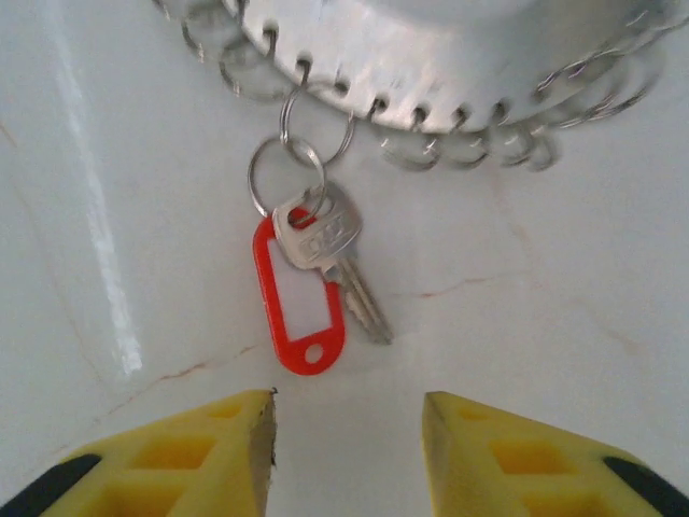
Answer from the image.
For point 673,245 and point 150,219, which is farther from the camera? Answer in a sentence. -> Ranking point 673,245 and point 150,219 by depth, the farther comes out as point 673,245.
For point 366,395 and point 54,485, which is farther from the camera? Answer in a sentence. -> Ranking point 366,395 and point 54,485 by depth, the farther comes out as point 366,395.
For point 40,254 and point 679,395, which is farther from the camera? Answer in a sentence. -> Ranking point 40,254 and point 679,395 by depth, the farther comes out as point 679,395.
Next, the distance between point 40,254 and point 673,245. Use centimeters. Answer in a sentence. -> The distance separating point 40,254 and point 673,245 is roughly 19.4 cm.
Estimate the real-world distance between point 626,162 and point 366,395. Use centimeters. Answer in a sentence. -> Point 366,395 lies at a distance from point 626,162 of about 11.0 cm.
